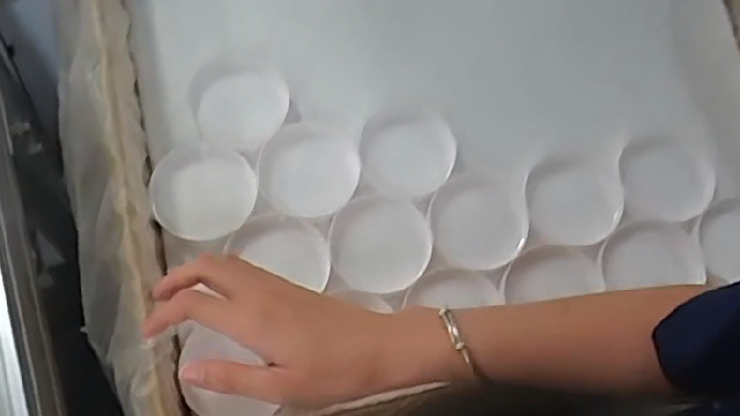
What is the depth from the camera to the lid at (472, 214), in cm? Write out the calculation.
Edge pixels: (429, 221), (528, 221)
Physical size across the view ≈ 7.6 cm
Size in pixels = 528 - 429 = 99 px
Focal length ≈ 710 px
Depth = focal length × physical size / size in pixels = 710 × 7.6 / 99 = 54.5 cm
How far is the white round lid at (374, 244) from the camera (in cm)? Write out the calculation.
Edge pixels: (329, 243), (432, 243)
Physical size across the view ≈ 7.8 cm
Size in pixels = 432 - 329 = 103 px
Depth = focal length × physical size / size in pixels = 710 × 7.8 / 103 = 53.8 cm
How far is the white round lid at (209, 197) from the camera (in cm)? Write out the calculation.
Edge pixels: (148, 192), (257, 192)
Physical size across the view ≈ 8.1 cm
Size in pixels = 257 - 148 = 109 px
Depth = focal length × physical size / size in pixels = 710 × 8.1 / 109 = 52.8 cm
